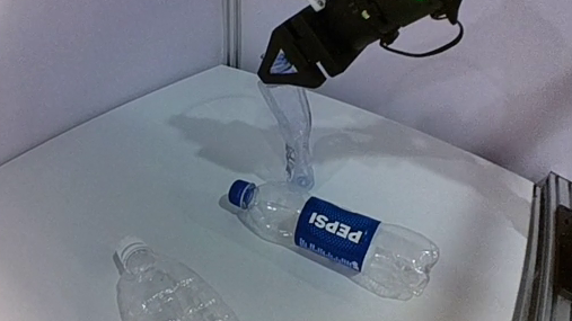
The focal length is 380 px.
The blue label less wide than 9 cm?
Yes.

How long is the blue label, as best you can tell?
7.3 cm.

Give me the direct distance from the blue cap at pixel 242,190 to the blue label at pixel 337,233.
12.6 cm.

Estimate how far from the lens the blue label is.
35.5 cm.

